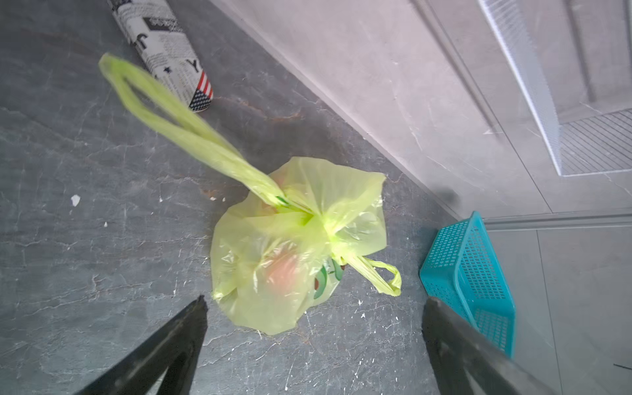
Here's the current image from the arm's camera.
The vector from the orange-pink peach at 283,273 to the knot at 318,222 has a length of 6.1 centimetres.
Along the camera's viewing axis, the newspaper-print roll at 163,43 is 26.2 centimetres out.
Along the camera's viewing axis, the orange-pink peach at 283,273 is 22.1 centimetres out.
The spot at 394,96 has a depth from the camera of 45.7 centimetres.
